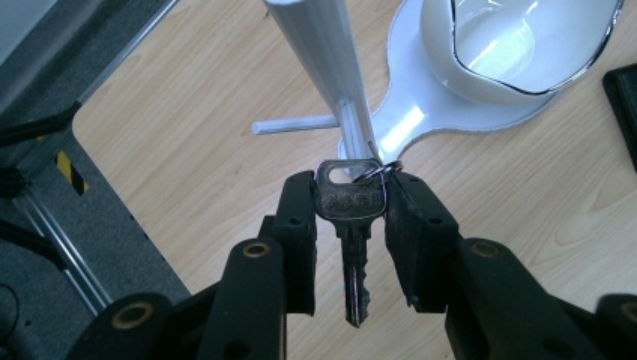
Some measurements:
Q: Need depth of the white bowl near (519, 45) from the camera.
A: ~292 mm
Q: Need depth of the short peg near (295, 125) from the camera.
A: ~185 mm
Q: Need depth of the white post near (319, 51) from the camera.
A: ~102 mm
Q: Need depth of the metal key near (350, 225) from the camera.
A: ~105 mm
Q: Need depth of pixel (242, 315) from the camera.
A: ~54 mm
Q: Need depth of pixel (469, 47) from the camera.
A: ~299 mm
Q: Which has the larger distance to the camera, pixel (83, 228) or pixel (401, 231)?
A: pixel (83, 228)
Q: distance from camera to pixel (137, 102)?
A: ~390 mm
